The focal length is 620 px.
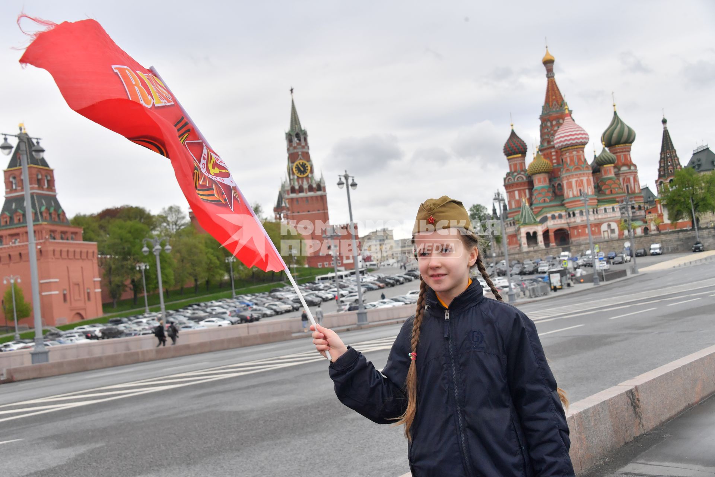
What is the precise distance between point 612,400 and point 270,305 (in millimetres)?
59727

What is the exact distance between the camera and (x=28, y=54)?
354 cm

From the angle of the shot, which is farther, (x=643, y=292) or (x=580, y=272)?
(x=580, y=272)

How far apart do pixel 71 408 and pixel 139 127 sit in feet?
34.2

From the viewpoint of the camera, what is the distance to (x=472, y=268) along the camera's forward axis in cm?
336

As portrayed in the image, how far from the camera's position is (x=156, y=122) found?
360 cm

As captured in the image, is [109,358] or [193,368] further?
[109,358]

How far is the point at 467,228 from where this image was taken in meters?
3.06

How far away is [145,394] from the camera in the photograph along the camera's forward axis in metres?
13.3

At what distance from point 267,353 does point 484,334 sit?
66.7 feet

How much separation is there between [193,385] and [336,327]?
22.5 m

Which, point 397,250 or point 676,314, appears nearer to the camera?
point 397,250

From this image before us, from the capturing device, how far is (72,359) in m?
25.7

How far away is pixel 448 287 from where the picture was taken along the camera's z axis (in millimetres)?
2973

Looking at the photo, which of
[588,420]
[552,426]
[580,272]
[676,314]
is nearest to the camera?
[552,426]

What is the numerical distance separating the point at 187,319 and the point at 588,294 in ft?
117

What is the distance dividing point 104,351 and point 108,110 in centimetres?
2839

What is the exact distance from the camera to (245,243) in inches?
148

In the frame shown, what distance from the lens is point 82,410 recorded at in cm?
1186

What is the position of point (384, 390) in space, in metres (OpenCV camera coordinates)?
(0.14, 0.77, 3.16)

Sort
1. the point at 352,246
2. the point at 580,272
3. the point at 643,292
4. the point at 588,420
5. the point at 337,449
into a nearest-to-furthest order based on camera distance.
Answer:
the point at 588,420, the point at 337,449, the point at 352,246, the point at 643,292, the point at 580,272

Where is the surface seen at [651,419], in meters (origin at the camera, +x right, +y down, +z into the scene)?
(2.98, 1.83, 6.31)

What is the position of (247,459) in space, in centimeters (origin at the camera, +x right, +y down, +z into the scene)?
(-123, 247, 699)
